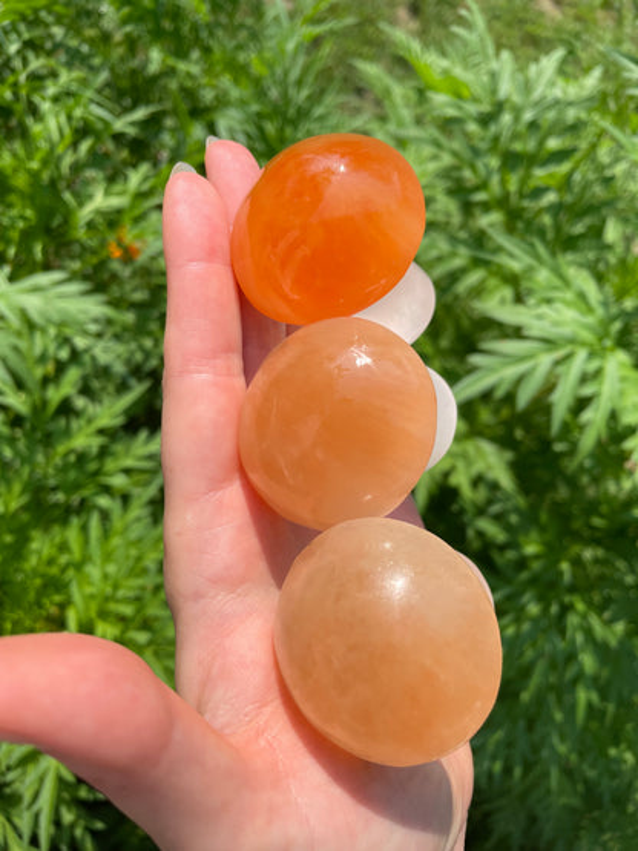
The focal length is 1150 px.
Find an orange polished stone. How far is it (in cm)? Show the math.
Position in the image: (388, 641)
Opposite edges: (333, 528), (443, 755)
Apparent size = sqrt((443 - 333)^2 + (755 - 528)^2) = 252 px
Real size: about 5.2 cm
Depth = focal length * real size / apparent size = 1150 * 5.2 / 252 = 23.7 cm
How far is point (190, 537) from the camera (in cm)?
25.7
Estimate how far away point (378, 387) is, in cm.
26.2
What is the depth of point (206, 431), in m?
0.264
